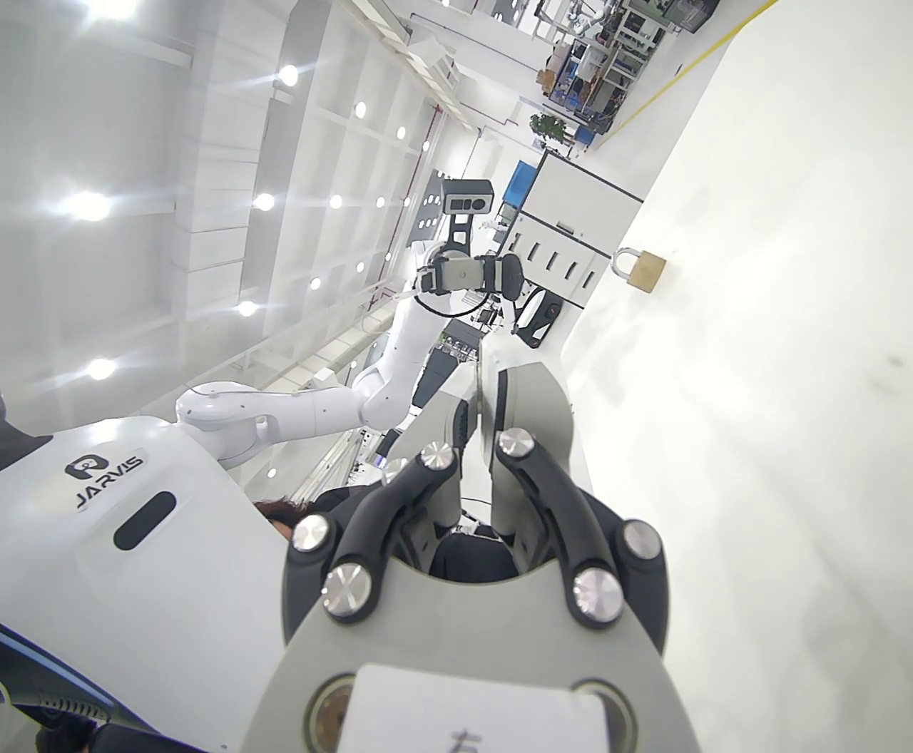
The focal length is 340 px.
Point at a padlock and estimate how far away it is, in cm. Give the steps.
Pixel: (648, 267)
Opposite edges: (628, 283), (643, 251)
Span in the image = sqrt((643 - 628)**2 + (283 - 251)**2) = 35 px
True span ~ 4.2 cm
Distance = focal length * true span / span in the image = 340 * 4.2 / 35 = 40.8 cm
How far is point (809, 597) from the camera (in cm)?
14.0
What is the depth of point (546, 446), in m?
0.095
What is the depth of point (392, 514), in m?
0.070
